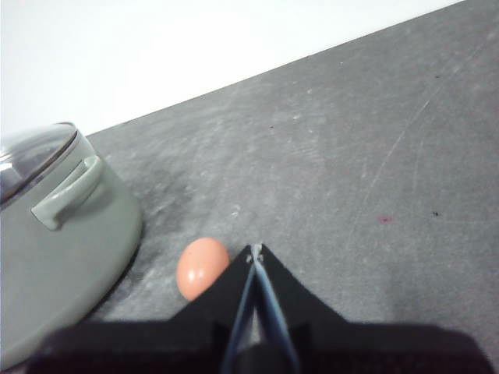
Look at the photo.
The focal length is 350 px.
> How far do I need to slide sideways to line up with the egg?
Roughly 4.2 centimetres left for the egg.
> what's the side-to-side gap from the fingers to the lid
Approximately 27.4 centimetres left.
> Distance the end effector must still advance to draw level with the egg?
12.9 centimetres forward.
